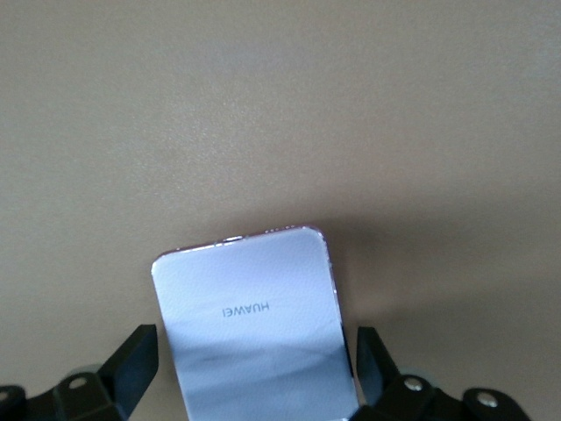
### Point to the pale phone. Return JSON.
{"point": [254, 320]}

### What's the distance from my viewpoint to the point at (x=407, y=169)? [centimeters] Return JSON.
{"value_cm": 15.0}

